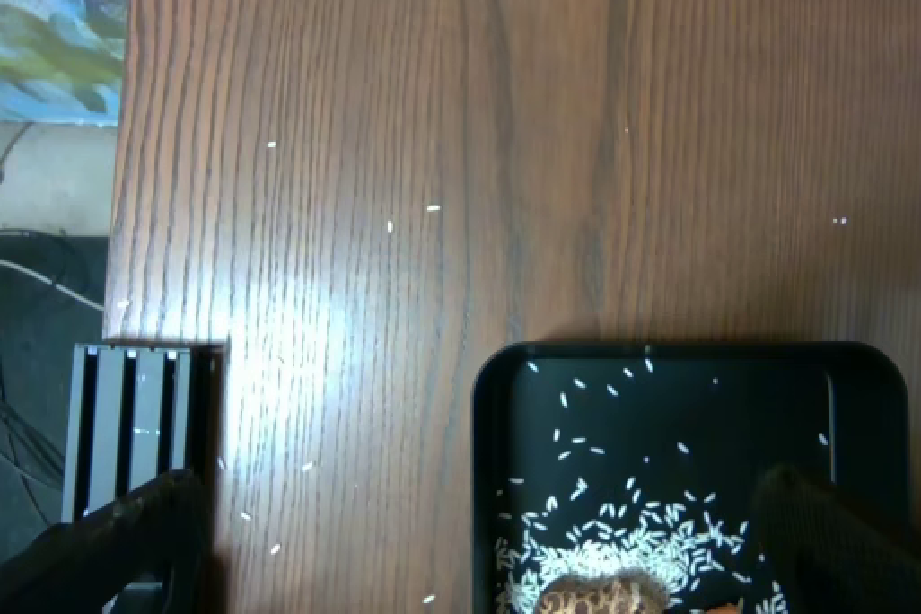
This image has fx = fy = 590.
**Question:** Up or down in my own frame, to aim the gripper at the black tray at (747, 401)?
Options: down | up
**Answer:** down

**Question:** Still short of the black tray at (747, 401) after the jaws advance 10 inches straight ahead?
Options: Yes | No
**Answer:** No

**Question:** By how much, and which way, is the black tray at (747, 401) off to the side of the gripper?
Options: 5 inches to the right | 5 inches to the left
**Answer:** 5 inches to the right

